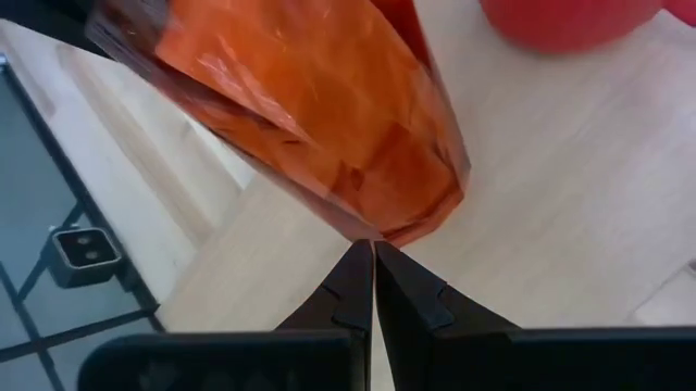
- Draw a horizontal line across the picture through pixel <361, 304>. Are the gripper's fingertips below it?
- no
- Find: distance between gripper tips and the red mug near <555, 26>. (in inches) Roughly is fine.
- around 5 in
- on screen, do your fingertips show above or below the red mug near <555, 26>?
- below
